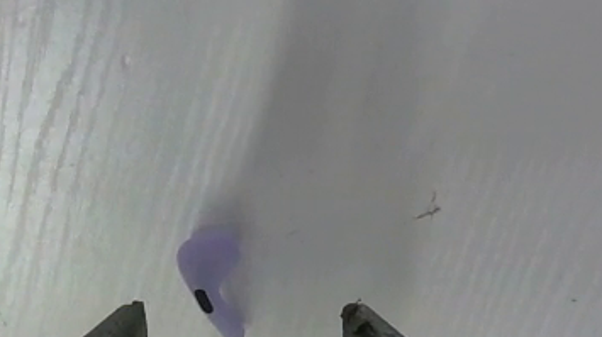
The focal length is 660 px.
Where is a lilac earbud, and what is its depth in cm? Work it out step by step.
Pixel: (209, 256)
Edges: (207, 228), (211, 321)
Size in the image = √((211 - 207)² + (321 - 228)²) = 93 px
Real size ≈ 2.6 cm
Distance from the camera = focal length · real size / size in the image = 660 · 2.6 / 93 = 18.5 cm
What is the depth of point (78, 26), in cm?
15.6
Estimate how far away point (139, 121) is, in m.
0.163
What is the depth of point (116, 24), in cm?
15.5
